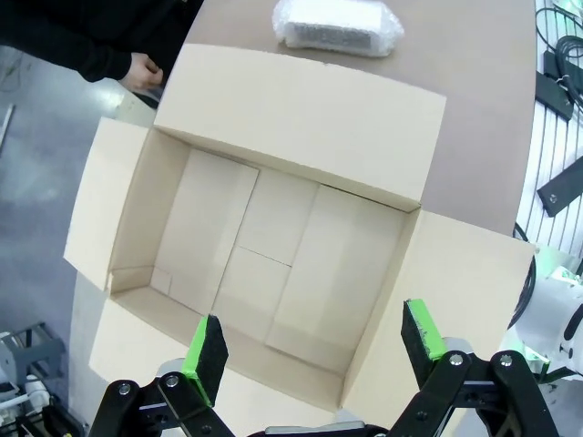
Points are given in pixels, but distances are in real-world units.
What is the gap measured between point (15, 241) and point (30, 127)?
873 mm

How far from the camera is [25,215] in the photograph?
184.3 cm

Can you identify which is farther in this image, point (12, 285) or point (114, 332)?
point (12, 285)

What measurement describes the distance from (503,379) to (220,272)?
437 mm

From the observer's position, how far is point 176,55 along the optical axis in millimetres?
738

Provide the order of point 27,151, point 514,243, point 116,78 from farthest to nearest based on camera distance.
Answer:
point 27,151 > point 116,78 > point 514,243

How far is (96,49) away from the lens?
1.786 ft

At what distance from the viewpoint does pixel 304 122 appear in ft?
1.140

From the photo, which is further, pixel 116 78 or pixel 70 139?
pixel 70 139

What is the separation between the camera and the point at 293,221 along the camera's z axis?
453 millimetres

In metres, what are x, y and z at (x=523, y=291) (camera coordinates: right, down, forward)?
(0.409, 0.123, 0.469)

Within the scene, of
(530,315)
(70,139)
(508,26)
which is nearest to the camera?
(508,26)

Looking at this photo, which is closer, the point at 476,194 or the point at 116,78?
the point at 476,194

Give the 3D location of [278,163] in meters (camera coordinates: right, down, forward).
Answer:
(-0.015, -0.071, 0.395)

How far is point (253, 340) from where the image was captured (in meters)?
0.463

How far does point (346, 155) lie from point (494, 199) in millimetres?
235

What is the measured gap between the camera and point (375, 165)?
330 millimetres

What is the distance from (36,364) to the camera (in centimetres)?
166.4

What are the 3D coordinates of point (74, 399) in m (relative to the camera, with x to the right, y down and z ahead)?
(-1.493, 1.222, 1.684)

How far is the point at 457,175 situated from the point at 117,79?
0.726 meters

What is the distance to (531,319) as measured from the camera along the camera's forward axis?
449 millimetres

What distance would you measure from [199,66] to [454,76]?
359 millimetres

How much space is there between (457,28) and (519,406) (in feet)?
1.750
